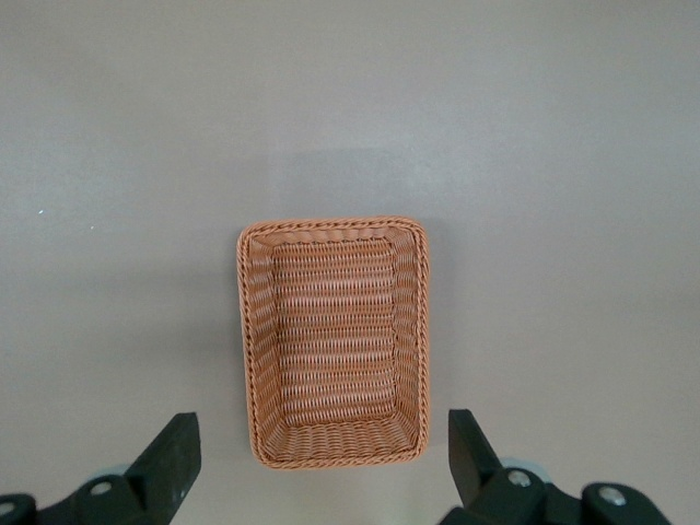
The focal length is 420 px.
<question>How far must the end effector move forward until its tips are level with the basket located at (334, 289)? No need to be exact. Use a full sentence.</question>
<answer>The along-axis distance from the fingertips to the basket located at (334, 289) works out to 44 cm.</answer>
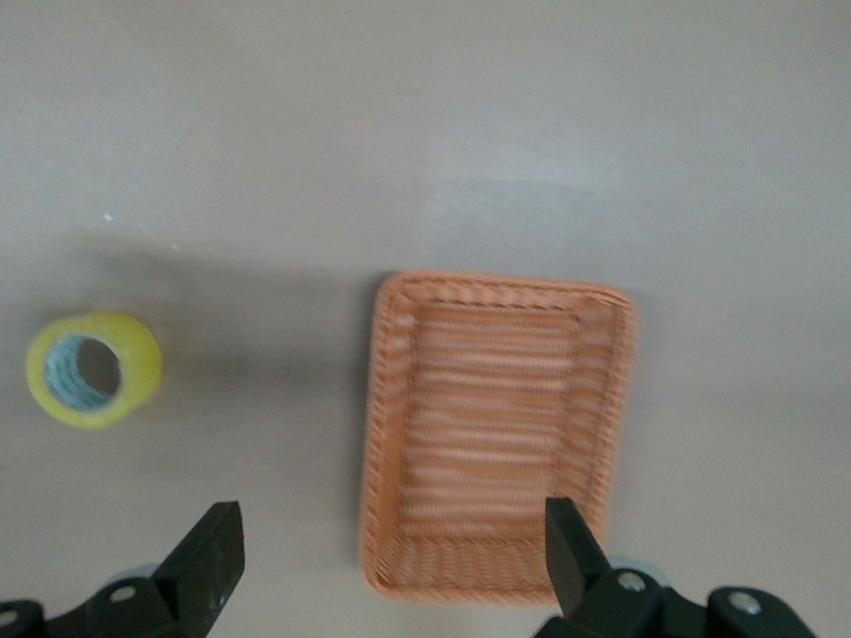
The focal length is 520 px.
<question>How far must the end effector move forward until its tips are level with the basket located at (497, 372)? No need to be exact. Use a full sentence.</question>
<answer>The along-axis distance from the fingertips to the basket located at (497, 372) works out to 38 cm.</answer>
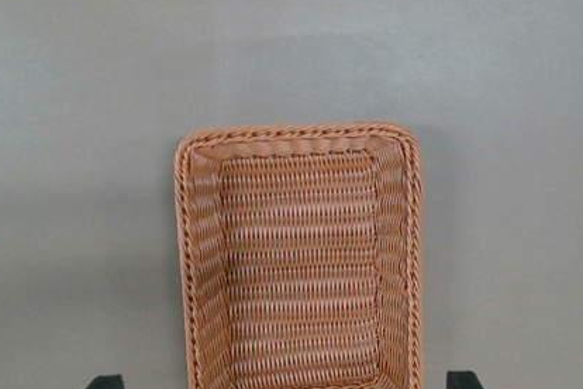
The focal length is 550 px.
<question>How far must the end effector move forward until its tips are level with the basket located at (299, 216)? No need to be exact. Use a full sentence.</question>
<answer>The along-axis distance from the fingertips to the basket located at (299, 216) works out to 44 cm.</answer>
